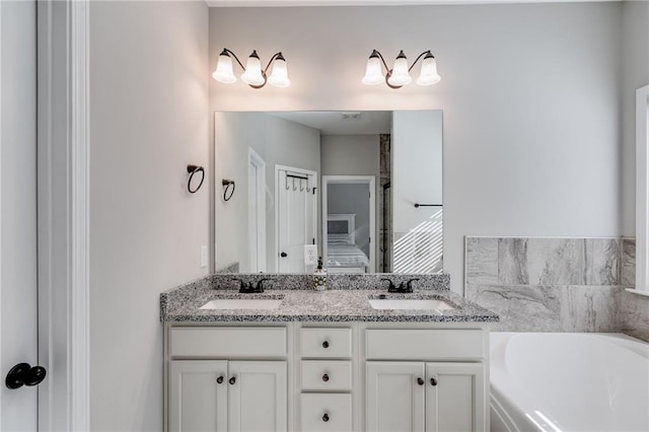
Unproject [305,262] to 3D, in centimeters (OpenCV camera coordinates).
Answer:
(-12, 30, 218)

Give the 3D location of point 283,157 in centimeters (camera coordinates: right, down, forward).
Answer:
(-28, -39, 221)

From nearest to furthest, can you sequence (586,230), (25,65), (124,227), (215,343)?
(25,65) < (124,227) < (215,343) < (586,230)

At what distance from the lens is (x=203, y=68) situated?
210 centimetres

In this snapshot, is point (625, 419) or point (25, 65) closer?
point (25, 65)

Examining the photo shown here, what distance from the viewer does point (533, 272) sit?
2121mm

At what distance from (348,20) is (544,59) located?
1.29 metres

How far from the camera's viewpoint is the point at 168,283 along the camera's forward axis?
1.64 m

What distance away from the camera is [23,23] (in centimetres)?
98

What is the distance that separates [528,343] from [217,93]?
8.20 feet

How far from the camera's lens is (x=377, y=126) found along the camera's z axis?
2178mm

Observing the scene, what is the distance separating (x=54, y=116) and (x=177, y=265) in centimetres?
92

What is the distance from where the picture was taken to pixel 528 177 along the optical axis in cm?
213

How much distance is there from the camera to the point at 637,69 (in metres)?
2.03

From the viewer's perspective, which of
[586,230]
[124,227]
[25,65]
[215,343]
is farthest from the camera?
[586,230]

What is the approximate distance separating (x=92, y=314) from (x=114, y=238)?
0.90 ft

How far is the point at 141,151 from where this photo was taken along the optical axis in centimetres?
142

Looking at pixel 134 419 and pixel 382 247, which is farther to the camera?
pixel 382 247

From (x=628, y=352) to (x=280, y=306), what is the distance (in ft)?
6.44

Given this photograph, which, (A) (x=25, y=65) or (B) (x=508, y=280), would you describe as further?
(B) (x=508, y=280)

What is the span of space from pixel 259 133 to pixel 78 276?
143 cm

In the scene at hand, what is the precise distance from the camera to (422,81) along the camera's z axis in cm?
203

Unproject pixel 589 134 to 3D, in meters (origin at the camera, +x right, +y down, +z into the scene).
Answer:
(1.70, -0.52, 2.12)
